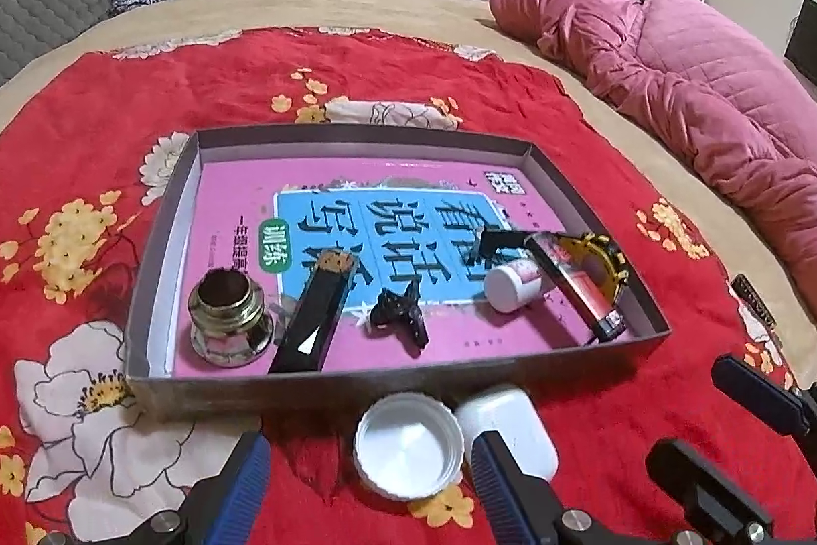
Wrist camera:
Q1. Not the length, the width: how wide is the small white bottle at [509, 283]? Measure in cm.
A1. 2.7 centimeters.

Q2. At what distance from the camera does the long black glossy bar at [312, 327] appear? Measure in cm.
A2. 18.9 centimeters.

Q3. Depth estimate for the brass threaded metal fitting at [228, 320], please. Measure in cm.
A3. 17.7 centimeters.

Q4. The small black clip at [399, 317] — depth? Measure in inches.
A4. 8.3 inches.

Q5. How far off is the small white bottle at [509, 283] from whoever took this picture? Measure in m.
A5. 0.221 meters.

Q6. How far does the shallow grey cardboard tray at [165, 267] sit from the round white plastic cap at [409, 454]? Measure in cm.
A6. 16.8 centimeters.

